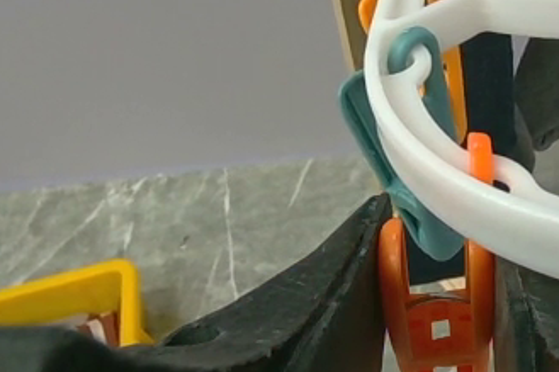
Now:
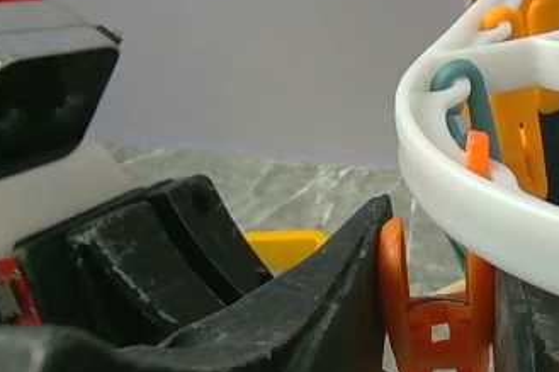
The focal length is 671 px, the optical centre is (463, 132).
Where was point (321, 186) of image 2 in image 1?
[114, 206]
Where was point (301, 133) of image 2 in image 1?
[75, 151]
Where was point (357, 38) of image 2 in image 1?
[119, 33]
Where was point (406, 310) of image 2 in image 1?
on the gripper
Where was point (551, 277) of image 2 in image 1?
moved
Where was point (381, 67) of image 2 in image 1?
[155, 61]
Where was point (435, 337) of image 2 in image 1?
moved
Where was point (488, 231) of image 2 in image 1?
moved
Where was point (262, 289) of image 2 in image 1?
on the gripper
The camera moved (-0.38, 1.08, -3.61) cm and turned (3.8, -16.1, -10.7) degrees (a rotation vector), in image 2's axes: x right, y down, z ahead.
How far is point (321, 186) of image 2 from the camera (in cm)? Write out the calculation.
In image 1: (114, 206)
Lens distortion: small
Corrected for the turn = (114, 206) rotated by (-3.8, 16.1, 10.7) degrees = (315, 198)
Disparity in y = 198 - 186 = 12 px
Pixels from centre = 198 - 132 = 66 px
Depth = (focal length · move down - pixels from centre · move ahead) / disparity = (671 · 1.08 - 66 · (-3.61)) / 12 = (724.68 - (-238.26)) / 12 = 962.94 / 12 = 80.2 cm
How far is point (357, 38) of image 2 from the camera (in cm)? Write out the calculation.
In image 1: (119, 33)
Lens distortion: small
Corrected for the turn = (119, 33) rotated by (-3.8, 16.1, 10.7) degrees = (350, 46)
Disparity in y = 46 - 38 = 8 px, too small to triangulate
Estimated depth ≈ 68.0 cm
